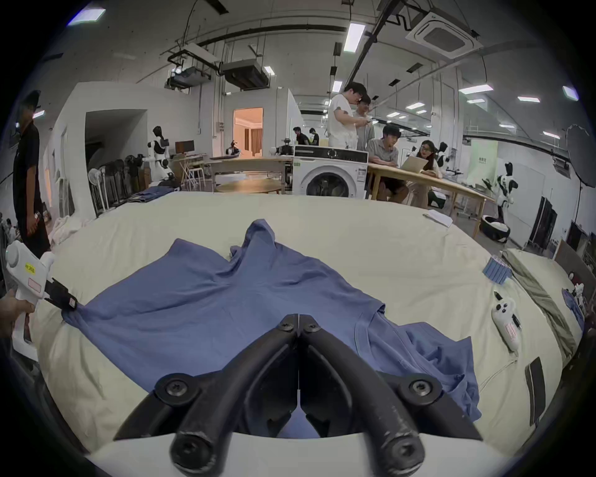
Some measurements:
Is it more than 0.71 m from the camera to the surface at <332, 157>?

yep

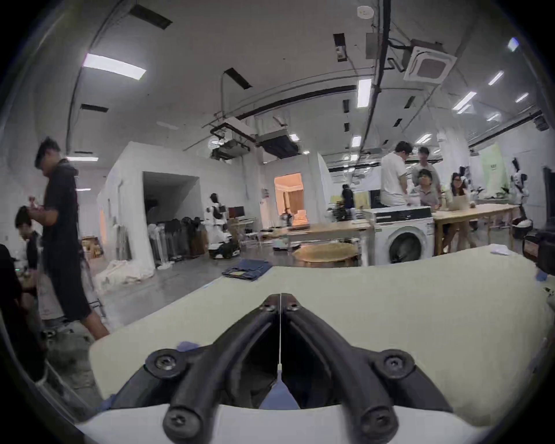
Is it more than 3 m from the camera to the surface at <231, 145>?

yep

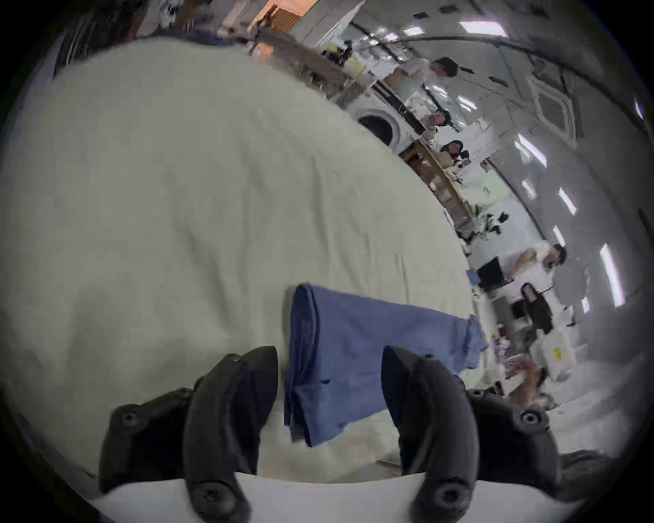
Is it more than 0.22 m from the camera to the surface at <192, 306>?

nope

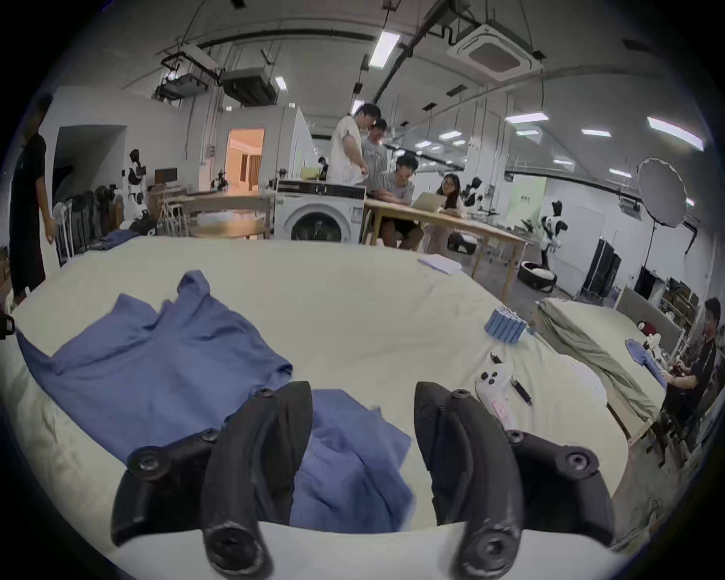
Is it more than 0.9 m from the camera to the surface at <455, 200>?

yep

